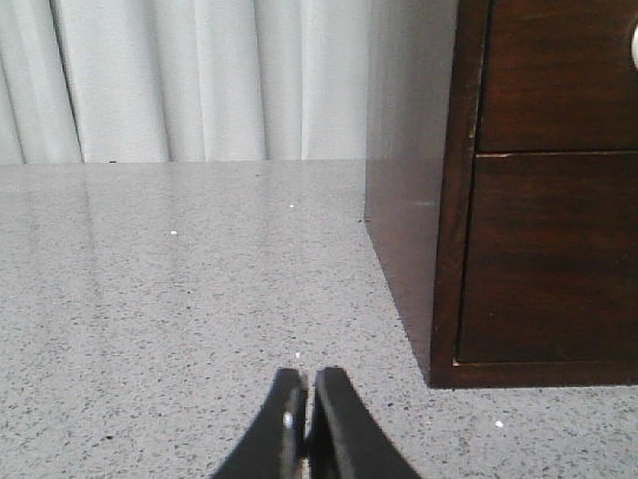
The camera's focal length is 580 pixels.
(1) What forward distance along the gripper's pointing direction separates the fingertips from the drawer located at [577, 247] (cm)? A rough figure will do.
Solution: In the gripper's forward direction, the gap from the tips to the drawer located at [577, 247] measures 14 centimeters.
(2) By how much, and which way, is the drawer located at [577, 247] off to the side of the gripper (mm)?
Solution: Taken left-right from the claw, the drawer located at [577, 247] is located 120 millimeters right.
